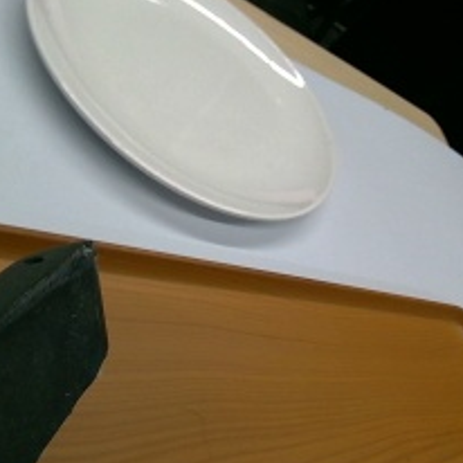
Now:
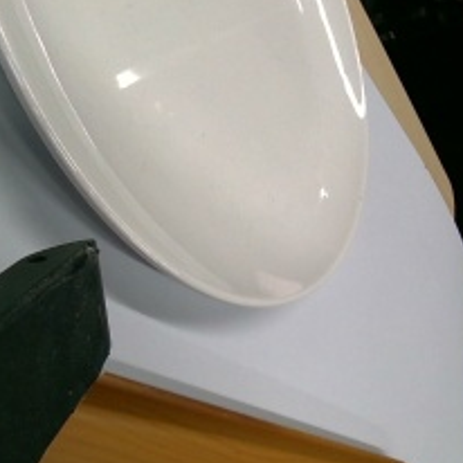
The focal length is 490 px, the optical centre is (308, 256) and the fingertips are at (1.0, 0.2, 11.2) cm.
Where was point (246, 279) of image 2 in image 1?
[266, 201]
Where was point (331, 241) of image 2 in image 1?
[318, 170]
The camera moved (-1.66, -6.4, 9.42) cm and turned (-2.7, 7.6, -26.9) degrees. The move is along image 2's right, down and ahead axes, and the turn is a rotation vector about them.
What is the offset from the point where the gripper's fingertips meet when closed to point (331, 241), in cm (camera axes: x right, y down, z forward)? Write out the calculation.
Match in image 1: (318, 170)
Lens distortion: small
Corrected for the turn = (318, 170) rotated by (2.7, -7.6, 26.9) degrees = (299, 146)
Parallax in y = 146 − 241 = -95 px
Pixels from centre = 146 − 256 = -110 px
Depth = (focal length × move down − pixels from centre × move ahead) / parallax = (490 × (-6.4) − (-110) × 9.42) / (-95) = (-3136 − (-1036.2)) / (-95) = -2099.8 / (-95) = 22.1 cm
Right of the camera = (x − centre x) × depth / focal length = (331 − 308) × 22.1 / 490 = 1.0 cm
Down from the camera = (y − centre y) × depth / focal length = (241 − 256) × 22.1 / 490 = -0.7 cm
Offset = (right, down, depth) − fingertips = (1.0, -0.7, 22.1) − (1.0, 0.2, 11.2) = (0.0, -0.9, 10.9) cm
Between the fingers? no
